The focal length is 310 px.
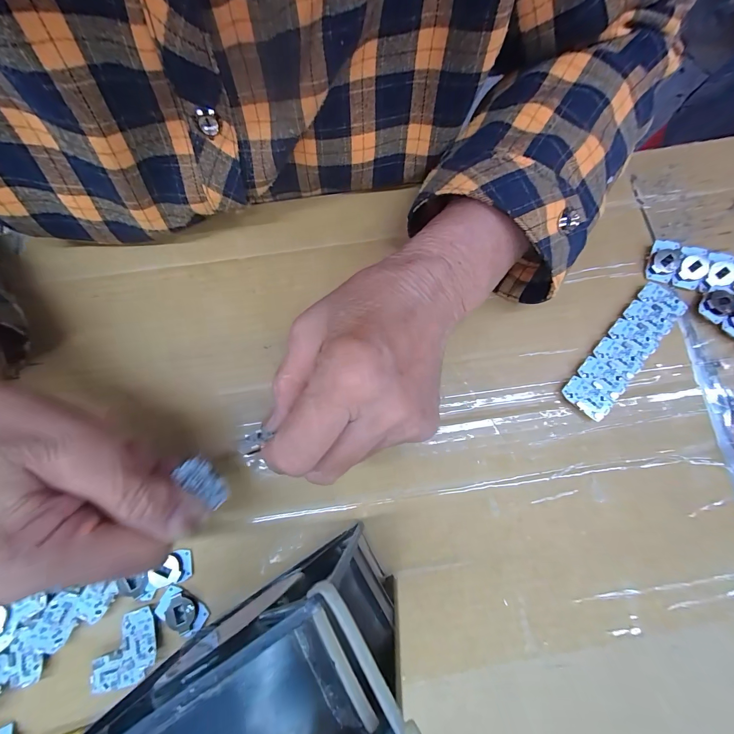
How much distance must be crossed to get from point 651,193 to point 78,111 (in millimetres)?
372

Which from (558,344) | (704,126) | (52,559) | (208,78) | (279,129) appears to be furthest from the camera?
(704,126)

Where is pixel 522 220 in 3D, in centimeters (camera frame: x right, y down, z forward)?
(8.2, -7.7, 16.5)

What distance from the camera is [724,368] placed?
215 millimetres

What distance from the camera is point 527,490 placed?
7.96 inches

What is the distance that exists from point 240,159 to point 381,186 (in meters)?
0.100

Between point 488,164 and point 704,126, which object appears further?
point 704,126

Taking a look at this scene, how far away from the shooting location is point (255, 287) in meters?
0.234

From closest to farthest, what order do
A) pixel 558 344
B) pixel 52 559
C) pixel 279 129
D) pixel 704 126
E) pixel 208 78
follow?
pixel 52 559 < pixel 208 78 < pixel 279 129 < pixel 558 344 < pixel 704 126

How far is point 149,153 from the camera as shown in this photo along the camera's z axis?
7.24 inches

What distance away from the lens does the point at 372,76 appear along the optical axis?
186 millimetres

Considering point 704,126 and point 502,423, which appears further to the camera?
point 704,126

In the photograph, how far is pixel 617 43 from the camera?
0.184m

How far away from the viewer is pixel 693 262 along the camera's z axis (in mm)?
220

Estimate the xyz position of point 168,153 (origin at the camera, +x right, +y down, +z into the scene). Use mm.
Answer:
(-118, -127, 188)

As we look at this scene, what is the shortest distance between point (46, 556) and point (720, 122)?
2.741 ft

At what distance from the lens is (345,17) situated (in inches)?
5.70

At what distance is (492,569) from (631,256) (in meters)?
0.241

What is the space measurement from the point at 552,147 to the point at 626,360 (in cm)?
14.2

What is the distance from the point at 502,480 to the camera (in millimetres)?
204

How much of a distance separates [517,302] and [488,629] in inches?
8.27

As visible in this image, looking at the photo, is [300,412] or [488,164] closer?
[300,412]

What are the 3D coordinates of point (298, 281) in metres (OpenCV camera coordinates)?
(-0.050, -0.063, 0.232)
